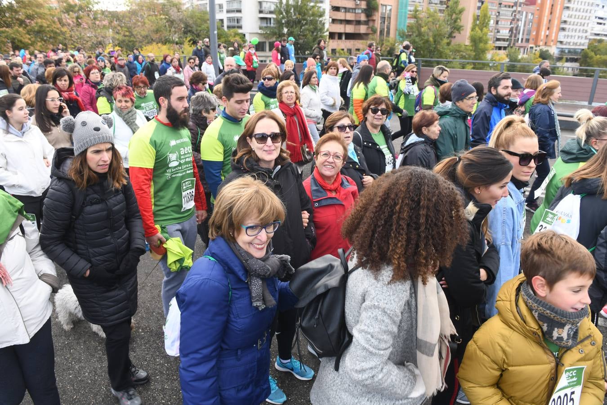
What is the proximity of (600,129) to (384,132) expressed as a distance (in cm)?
199

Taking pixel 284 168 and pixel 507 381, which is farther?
pixel 284 168

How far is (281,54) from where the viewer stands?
17953 mm

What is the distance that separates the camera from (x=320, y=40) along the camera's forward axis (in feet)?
56.9

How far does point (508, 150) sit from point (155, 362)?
316 centimetres

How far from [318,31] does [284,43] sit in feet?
197

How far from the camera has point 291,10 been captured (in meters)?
73.0

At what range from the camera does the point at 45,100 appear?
449 cm

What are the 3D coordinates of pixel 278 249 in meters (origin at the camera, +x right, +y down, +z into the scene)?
(-0.17, 0.32, 2.68)

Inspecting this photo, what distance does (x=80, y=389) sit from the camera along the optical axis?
297 centimetres

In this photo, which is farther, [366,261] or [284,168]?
[284,168]

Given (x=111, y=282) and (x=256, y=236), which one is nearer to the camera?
(x=256, y=236)

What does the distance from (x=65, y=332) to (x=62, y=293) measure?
0.36 meters

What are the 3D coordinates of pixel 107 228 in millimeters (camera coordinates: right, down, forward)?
(-1267, 167, 2602)

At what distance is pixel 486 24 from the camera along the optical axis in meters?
79.4

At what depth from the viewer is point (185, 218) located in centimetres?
350

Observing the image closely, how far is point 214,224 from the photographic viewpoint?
1.93m

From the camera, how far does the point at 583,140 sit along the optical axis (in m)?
3.49

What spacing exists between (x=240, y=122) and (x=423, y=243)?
2.64 m

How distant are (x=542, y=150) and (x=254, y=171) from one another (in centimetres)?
491

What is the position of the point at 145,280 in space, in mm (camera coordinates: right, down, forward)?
(-1766, 864, 4480)

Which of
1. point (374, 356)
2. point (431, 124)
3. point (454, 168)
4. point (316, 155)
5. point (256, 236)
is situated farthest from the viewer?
point (431, 124)

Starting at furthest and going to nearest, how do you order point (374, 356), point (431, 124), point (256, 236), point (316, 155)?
point (431, 124), point (316, 155), point (256, 236), point (374, 356)
